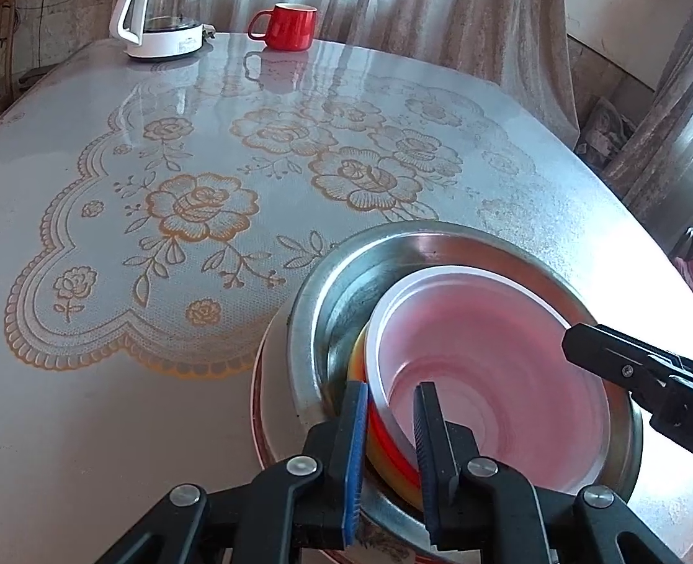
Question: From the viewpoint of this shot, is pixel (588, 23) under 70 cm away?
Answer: no

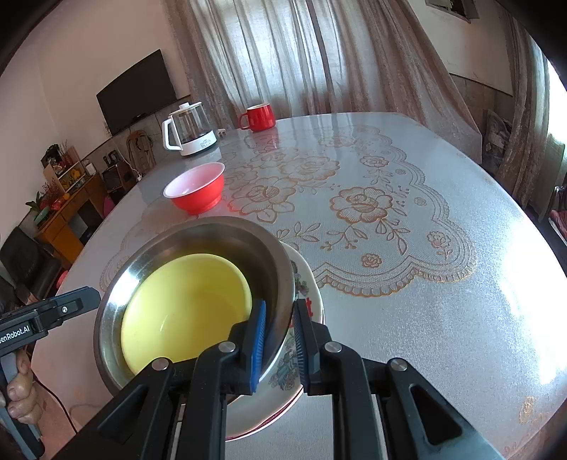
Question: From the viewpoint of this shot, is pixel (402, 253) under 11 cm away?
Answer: no

